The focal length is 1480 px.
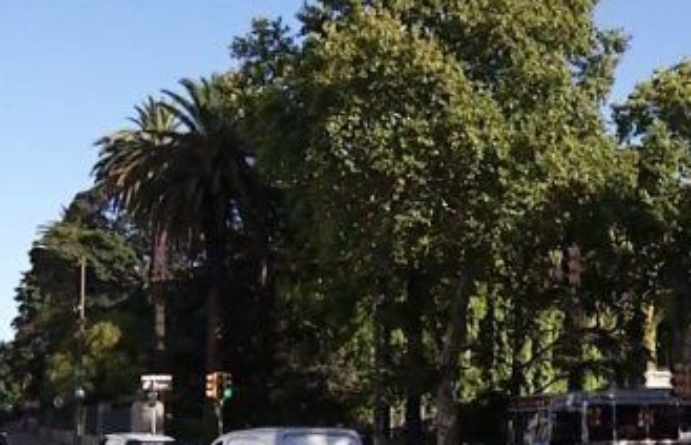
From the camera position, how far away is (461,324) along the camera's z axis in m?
51.8

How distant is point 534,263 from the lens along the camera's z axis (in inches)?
2194

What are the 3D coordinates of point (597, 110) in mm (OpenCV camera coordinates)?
(8817, -3927, 52143)

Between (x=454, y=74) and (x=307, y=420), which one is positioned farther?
(x=307, y=420)

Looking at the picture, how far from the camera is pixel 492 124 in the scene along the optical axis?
46489 millimetres

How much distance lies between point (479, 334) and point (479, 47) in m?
13.9

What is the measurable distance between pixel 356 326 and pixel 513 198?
14.3m

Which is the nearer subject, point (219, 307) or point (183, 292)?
point (219, 307)

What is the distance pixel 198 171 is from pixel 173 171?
1.17m

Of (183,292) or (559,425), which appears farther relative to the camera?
(183,292)

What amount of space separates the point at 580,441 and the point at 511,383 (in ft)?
34.4

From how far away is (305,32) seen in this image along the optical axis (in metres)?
53.1

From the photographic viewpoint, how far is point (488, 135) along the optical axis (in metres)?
46.4

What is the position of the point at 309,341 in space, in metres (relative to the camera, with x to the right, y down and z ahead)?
(-1.55, 5.15, 64.31)

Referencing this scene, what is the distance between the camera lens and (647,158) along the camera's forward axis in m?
60.1

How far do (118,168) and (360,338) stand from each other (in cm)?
1388

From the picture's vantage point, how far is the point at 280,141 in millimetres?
50460

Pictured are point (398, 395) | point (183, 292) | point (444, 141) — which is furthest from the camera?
point (183, 292)

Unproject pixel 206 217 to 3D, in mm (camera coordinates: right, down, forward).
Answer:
(-5506, -208, 58959)

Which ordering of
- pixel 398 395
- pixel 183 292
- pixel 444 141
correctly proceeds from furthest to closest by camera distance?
1. pixel 183 292
2. pixel 398 395
3. pixel 444 141

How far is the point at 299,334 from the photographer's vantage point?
213 ft

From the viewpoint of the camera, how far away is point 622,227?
58.0 m

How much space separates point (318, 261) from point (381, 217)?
5488 millimetres
